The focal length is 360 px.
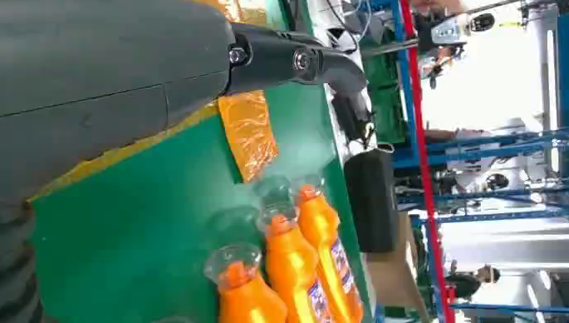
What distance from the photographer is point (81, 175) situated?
28.3 centimetres

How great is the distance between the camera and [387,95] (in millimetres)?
2696

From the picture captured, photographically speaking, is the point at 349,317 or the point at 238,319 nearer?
the point at 238,319

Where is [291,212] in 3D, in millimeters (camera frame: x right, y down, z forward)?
(9, 74, 517)

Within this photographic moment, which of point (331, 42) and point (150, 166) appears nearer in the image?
point (150, 166)

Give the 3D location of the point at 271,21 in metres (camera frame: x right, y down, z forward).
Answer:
(-0.025, -0.258, 0.664)

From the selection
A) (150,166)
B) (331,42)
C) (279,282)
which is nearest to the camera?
(150,166)

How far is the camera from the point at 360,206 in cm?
98.2

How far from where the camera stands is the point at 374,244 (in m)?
0.992

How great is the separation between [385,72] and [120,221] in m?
2.641

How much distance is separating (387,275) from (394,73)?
194.3 cm

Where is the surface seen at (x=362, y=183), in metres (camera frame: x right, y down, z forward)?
(0.211, 0.060, 0.972)

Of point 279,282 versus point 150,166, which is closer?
point 150,166

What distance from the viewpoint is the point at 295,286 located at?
50.2 centimetres

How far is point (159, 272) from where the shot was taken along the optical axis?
1.127 ft

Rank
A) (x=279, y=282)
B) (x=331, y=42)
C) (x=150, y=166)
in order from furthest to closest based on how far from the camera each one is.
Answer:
(x=331, y=42) → (x=279, y=282) → (x=150, y=166)

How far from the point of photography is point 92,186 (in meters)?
0.290

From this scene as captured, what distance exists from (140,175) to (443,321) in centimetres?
345.7

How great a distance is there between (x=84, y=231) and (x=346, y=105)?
2.606 ft

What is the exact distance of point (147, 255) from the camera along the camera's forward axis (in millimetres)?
333

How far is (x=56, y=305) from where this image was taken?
0.251 metres

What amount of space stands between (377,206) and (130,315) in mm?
769

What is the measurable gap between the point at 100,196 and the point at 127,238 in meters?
0.046
